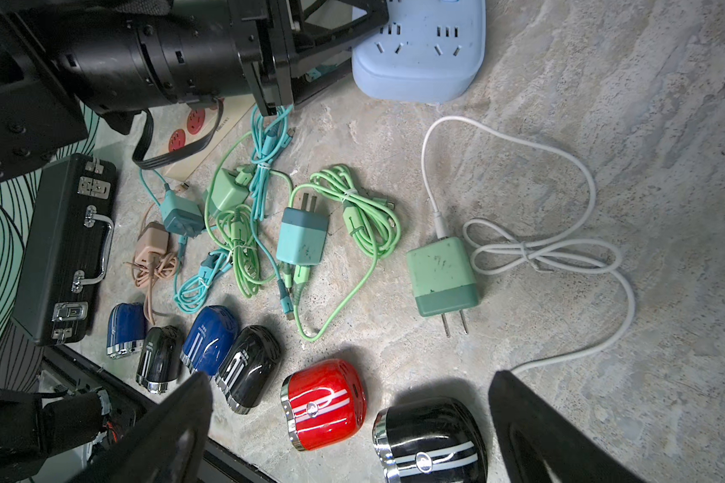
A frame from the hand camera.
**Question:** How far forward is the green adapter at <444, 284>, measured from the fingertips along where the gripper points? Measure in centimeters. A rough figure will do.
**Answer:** 10 cm

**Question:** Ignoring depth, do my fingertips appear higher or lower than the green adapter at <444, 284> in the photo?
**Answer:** lower

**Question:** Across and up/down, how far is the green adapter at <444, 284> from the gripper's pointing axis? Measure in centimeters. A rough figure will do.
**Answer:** right: 7 cm and down: 4 cm

